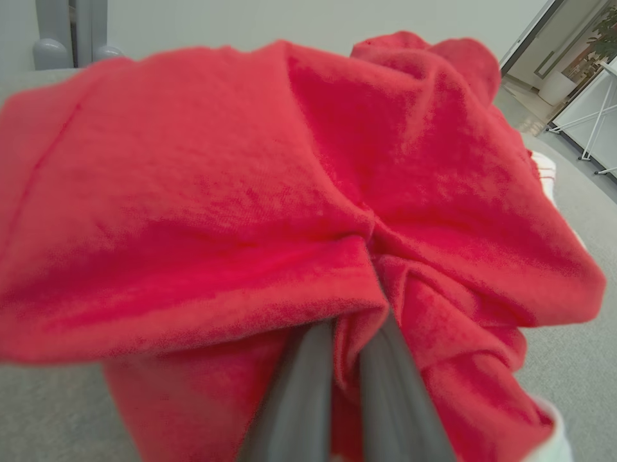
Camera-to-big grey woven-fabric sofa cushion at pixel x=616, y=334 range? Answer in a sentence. The big grey woven-fabric sofa cushion at pixel x=616, y=334 is at a depth of 282mm.
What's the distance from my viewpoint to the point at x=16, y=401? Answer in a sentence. The estimated depth of the point at x=16, y=401 from the camera is 119mm.
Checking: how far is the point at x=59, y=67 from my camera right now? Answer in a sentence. Along the camera's viewing axis, the point at x=59, y=67 is 445mm out.
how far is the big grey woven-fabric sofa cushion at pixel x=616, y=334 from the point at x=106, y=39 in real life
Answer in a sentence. From the point at x=106, y=39 to the big grey woven-fabric sofa cushion at pixel x=616, y=334 it is 720mm.
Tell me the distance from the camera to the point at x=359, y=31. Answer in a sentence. The camera sees the point at x=359, y=31 at a depth of 611mm.
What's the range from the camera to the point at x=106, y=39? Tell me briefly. Measured from the camera, the point at x=106, y=39 is 453mm away.
